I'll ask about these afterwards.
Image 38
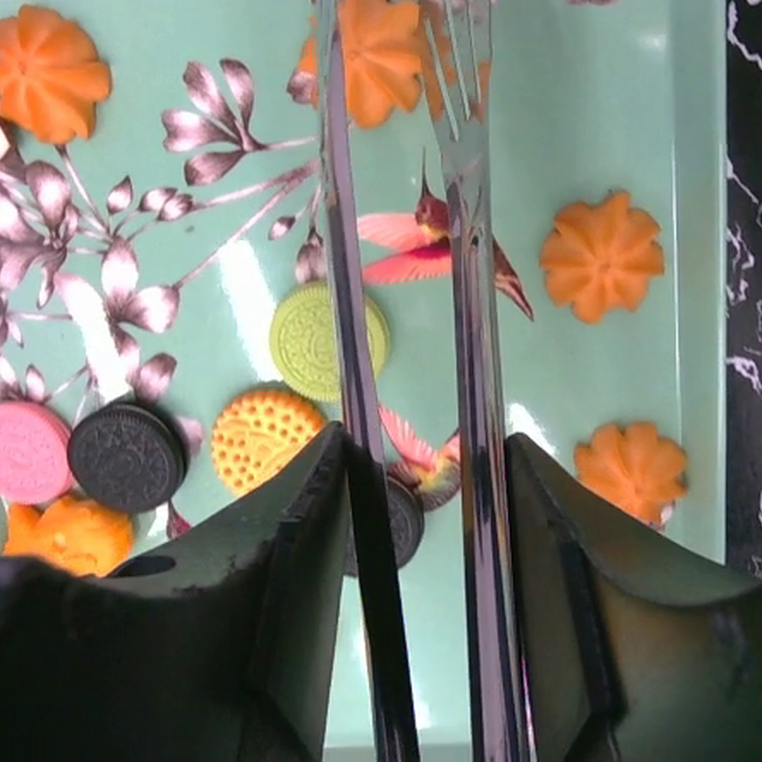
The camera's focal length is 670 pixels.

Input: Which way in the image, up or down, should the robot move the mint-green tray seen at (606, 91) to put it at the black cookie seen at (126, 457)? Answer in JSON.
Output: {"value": "down"}
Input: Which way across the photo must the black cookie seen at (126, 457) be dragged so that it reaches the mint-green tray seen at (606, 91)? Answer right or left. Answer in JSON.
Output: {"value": "right"}
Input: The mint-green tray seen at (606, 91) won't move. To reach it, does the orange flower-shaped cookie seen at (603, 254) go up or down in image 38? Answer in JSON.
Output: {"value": "up"}
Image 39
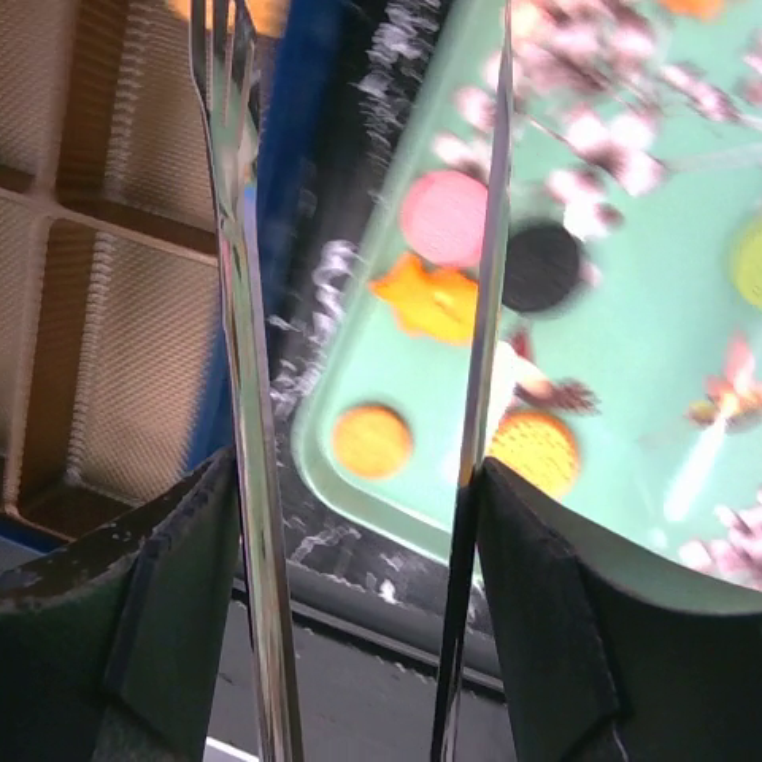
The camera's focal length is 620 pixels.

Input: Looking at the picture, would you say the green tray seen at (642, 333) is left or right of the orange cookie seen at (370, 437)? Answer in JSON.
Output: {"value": "right"}
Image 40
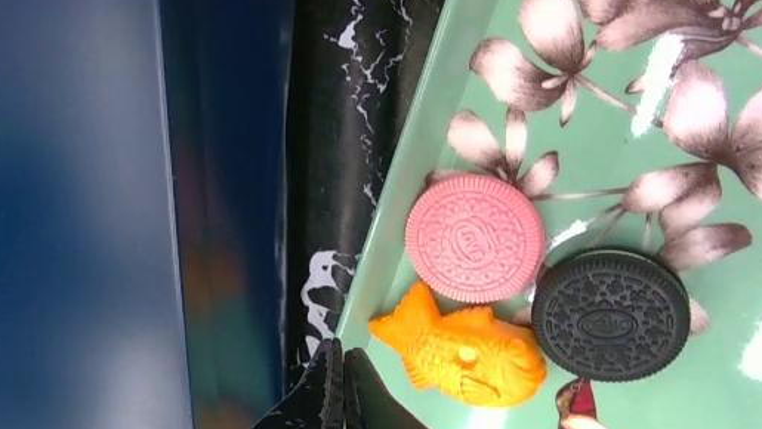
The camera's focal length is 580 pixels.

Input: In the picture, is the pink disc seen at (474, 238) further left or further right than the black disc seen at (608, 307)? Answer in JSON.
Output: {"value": "left"}
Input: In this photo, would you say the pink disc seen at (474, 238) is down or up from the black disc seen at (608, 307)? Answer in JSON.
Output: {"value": "up"}
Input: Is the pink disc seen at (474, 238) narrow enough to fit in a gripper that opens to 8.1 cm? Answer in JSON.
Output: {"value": true}
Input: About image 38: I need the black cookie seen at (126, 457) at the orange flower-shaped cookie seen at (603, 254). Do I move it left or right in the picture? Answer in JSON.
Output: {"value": "right"}
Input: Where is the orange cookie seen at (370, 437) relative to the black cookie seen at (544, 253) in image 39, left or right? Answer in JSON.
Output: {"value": "left"}
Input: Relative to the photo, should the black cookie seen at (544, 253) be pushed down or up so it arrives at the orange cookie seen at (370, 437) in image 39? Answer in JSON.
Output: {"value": "down"}
